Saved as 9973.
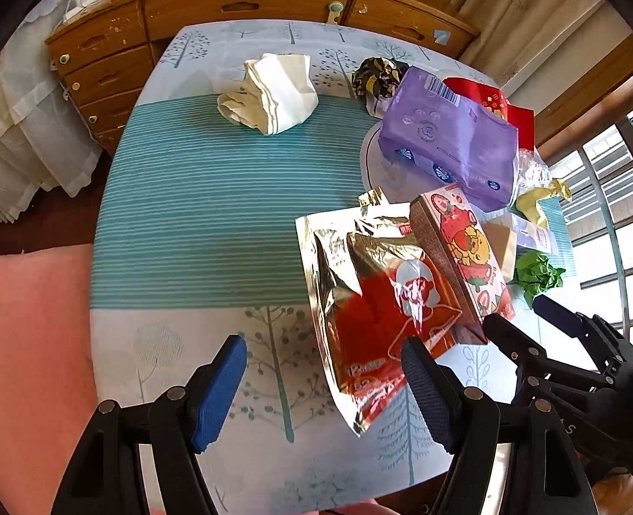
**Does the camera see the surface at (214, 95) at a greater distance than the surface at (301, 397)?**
yes

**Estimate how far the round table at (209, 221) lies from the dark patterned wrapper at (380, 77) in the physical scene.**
0.229 meters

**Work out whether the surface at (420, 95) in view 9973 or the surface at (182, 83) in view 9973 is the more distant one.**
the surface at (182, 83) in view 9973

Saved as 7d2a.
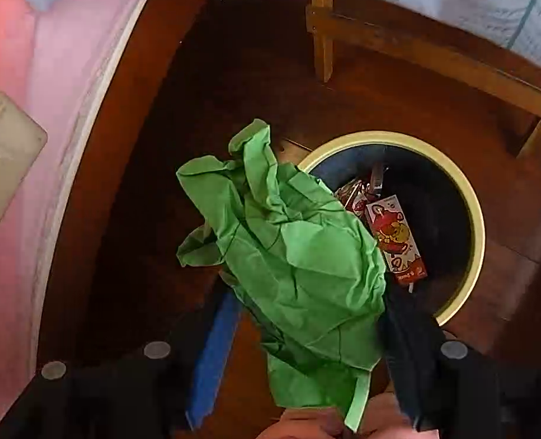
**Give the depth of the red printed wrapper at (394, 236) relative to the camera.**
0.540 meters

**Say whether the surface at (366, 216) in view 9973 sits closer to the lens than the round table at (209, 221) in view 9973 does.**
yes

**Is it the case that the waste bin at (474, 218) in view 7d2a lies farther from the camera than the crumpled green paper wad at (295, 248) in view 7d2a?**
yes

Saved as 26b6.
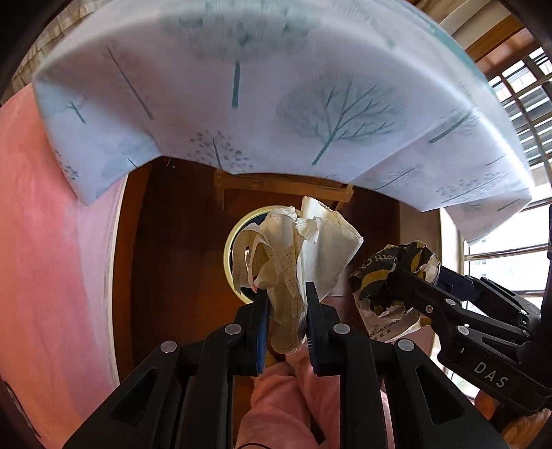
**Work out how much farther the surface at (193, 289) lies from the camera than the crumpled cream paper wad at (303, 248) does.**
0.547 meters

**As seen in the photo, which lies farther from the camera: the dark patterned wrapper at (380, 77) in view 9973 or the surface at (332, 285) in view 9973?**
the dark patterned wrapper at (380, 77) in view 9973

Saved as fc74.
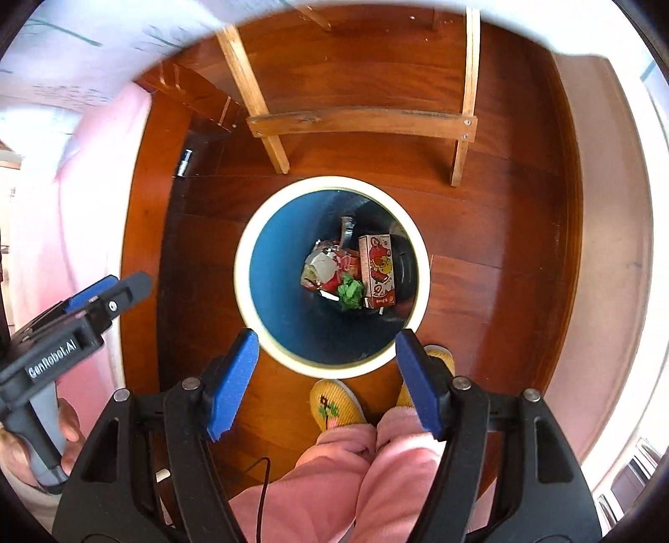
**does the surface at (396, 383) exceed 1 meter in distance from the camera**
no

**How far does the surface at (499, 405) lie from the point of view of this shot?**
0.063 meters

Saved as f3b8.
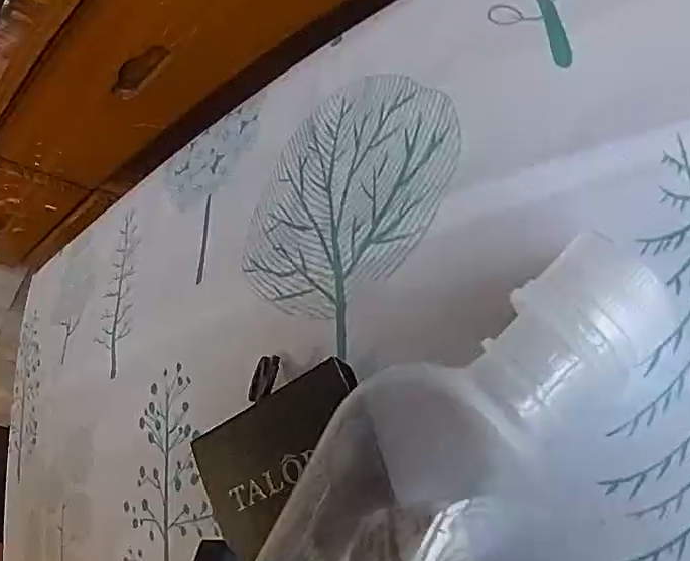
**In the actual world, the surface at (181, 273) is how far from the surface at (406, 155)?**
0.127 meters

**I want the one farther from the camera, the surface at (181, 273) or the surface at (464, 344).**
the surface at (181, 273)

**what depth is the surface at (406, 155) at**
0.190 meters

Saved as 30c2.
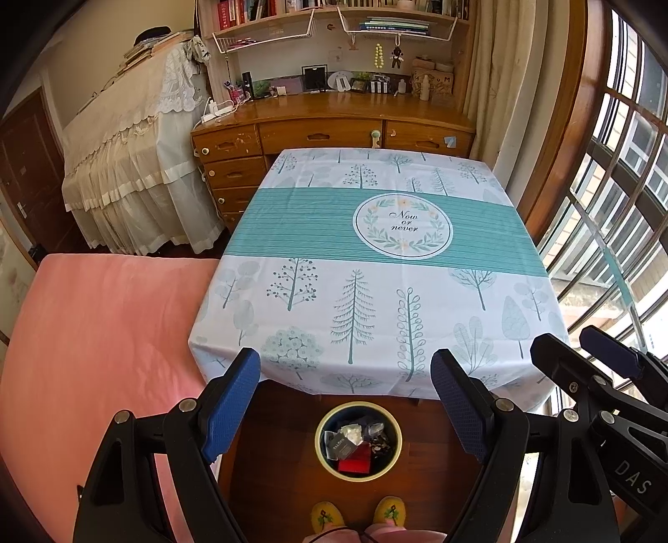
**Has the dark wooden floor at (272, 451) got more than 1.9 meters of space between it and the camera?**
no

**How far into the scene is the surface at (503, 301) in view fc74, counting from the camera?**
0.475 meters

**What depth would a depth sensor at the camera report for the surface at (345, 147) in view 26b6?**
0.152 meters

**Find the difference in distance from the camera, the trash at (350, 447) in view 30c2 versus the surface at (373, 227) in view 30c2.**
0.153 meters

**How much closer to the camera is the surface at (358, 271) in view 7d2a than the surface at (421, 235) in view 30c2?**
0.374 meters

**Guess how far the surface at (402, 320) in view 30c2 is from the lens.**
0.369 meters

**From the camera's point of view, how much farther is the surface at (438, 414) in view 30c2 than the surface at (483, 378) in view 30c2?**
0.534 meters

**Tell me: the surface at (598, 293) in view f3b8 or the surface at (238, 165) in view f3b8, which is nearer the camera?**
the surface at (598, 293) in view f3b8

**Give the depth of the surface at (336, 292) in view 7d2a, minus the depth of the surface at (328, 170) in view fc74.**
-0.483 meters

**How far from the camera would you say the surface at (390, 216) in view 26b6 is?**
0.863 meters

